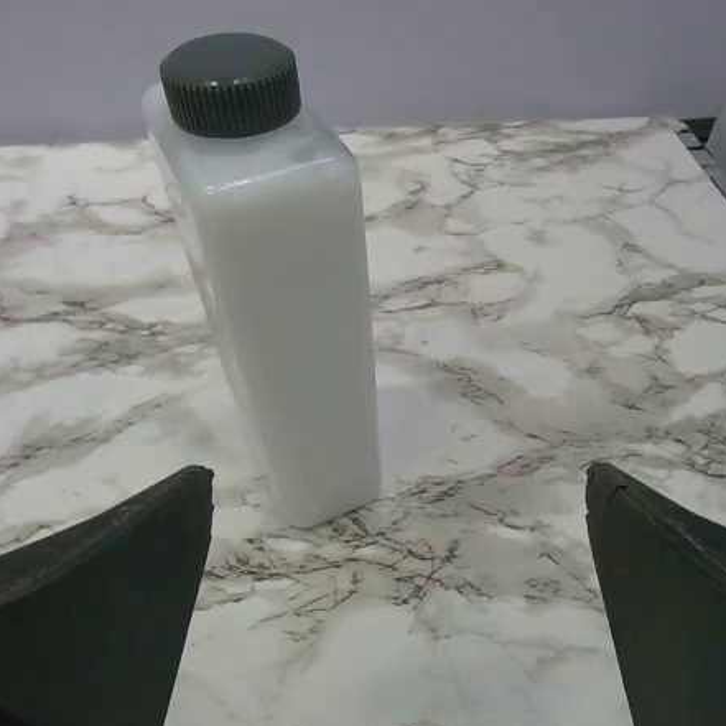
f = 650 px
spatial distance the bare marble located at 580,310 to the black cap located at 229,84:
25.7cm
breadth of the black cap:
3.4cm
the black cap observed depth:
16.0cm
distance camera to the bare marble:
37.4cm
